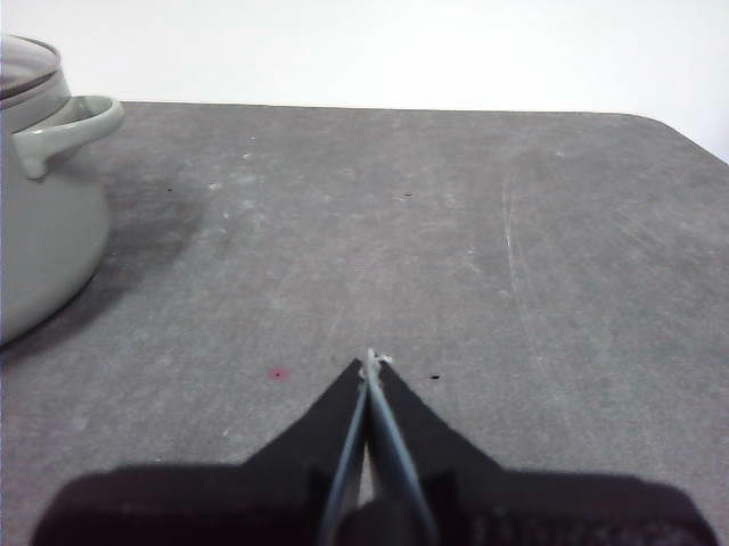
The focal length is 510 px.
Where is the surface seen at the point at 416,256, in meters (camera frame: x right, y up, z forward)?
(0.034, 0.012, 0.401)

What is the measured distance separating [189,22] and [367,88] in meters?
0.239

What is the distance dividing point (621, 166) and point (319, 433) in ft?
1.891

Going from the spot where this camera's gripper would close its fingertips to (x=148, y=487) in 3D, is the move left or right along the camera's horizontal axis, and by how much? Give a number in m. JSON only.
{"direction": "left", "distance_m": 0.024}

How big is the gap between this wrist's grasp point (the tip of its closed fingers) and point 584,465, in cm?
17.1

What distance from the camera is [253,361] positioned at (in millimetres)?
300

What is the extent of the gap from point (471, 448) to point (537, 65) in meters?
0.698

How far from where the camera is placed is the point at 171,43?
67.1 centimetres

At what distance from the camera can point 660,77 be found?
0.686 metres

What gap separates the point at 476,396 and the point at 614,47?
1.920 ft

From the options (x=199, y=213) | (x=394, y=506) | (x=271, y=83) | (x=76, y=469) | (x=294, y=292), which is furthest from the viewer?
(x=271, y=83)

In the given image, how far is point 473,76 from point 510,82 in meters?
0.052

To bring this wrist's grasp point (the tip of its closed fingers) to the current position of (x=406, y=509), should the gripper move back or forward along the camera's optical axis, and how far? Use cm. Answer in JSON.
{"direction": "back", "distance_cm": 4.2}

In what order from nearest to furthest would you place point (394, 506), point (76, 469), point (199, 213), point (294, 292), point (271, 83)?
point (394, 506), point (76, 469), point (294, 292), point (199, 213), point (271, 83)

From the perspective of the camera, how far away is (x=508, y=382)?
0.291 m

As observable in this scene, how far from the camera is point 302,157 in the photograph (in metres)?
0.565

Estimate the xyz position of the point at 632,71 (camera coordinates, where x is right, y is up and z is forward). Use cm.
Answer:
(34.3, 26.6, 68.3)

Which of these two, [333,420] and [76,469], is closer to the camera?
[333,420]

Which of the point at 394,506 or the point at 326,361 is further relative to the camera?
the point at 326,361

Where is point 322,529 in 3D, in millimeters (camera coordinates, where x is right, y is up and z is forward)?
(-7, -35, 70)

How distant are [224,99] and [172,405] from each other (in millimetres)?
548

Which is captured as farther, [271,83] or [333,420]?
[271,83]

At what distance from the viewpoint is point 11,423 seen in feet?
0.844

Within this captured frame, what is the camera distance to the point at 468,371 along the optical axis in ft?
0.974

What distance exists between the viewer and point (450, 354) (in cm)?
30.9

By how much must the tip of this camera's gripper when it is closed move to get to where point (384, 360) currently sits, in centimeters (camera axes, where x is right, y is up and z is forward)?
(0.5, -2.3, 18.0)

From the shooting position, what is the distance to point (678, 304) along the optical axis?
35.7cm
